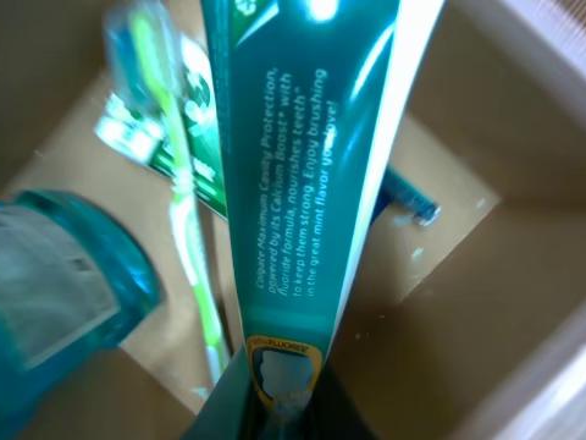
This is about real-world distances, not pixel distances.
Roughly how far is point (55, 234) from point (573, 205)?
0.604 ft

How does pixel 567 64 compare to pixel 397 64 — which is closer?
pixel 397 64

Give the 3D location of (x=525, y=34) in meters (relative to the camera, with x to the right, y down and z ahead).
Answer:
(0.054, -0.043, 0.093)

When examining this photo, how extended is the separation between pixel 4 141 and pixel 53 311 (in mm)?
91

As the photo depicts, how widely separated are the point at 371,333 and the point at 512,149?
0.333ft

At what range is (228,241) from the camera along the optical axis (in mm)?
191

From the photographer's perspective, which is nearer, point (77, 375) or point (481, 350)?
point (481, 350)

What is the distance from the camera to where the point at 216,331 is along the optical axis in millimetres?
192

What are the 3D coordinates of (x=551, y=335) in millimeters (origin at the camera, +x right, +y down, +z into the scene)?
(67, 30, 104)

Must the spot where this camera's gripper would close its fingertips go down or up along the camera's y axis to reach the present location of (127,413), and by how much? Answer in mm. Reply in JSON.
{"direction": "down", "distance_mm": 49}

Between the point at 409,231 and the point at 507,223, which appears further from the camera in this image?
the point at 409,231

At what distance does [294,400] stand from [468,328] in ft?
0.303

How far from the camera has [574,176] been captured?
0.124 metres

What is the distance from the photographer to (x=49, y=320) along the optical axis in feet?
0.378

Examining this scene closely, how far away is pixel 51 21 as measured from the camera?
13.8 centimetres

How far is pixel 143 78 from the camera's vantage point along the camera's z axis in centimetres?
14.4

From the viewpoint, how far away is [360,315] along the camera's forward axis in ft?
0.633

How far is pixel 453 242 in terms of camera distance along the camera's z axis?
18.9 cm

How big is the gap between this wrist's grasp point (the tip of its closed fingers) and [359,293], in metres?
0.103

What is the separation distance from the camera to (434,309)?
0.536ft

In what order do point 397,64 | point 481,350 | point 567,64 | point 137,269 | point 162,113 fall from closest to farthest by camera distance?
point 397,64 → point 567,64 → point 481,350 → point 162,113 → point 137,269

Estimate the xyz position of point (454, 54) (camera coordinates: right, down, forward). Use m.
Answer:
(0.048, -0.049, 0.118)

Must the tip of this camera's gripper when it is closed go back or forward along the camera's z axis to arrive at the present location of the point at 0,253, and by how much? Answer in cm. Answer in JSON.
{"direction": "forward", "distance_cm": 2.0}

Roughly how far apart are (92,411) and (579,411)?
0.225 m

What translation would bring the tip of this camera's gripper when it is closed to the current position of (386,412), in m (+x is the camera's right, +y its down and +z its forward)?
(0.036, 0.032, 0.042)

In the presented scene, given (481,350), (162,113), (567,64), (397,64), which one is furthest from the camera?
(162,113)

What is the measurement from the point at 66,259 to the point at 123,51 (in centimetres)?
7.8
